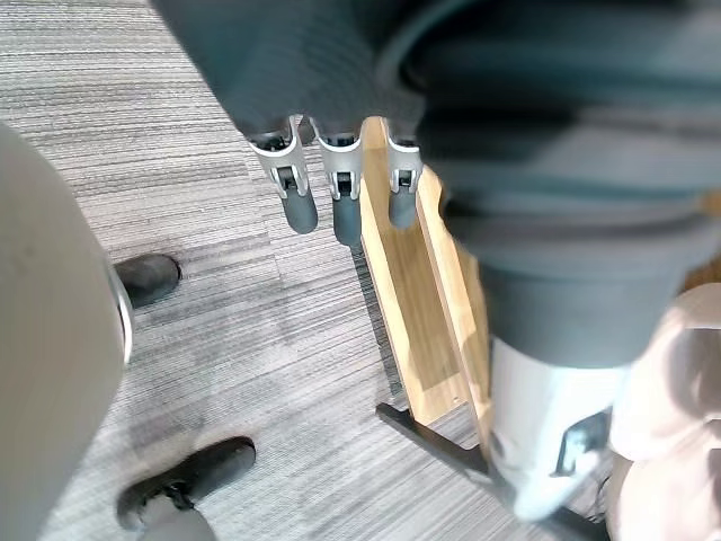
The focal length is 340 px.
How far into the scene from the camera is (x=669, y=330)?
0.23 m

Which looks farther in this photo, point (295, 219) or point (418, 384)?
point (418, 384)

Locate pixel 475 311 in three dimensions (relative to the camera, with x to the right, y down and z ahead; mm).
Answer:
(121, 38, 388)

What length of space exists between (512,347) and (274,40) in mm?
70

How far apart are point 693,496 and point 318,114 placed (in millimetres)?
328

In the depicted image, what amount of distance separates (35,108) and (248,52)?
568mm

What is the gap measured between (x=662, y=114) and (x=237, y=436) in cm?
60.7

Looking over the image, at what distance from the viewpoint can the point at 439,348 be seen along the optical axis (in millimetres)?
587

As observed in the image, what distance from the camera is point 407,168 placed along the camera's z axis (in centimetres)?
14.5

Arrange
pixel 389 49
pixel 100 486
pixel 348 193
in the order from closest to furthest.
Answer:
pixel 389 49 → pixel 348 193 → pixel 100 486

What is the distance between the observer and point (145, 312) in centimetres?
47.7

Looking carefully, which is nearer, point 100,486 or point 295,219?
point 295,219

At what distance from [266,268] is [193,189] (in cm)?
15.6

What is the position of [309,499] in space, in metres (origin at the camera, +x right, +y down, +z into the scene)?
(-0.104, 0.378, 0.579)

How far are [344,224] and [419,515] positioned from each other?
0.73m

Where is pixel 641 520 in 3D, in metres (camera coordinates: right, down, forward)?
(0.182, 0.163, 0.225)

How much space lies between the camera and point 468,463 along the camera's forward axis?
0.43 metres

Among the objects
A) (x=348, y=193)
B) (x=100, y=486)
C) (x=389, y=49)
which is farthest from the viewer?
(x=100, y=486)

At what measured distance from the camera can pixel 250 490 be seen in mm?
536

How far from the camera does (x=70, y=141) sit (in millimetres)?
442

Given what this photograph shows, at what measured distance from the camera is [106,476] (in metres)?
0.45

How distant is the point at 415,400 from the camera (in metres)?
0.56

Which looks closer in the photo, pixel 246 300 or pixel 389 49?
pixel 389 49
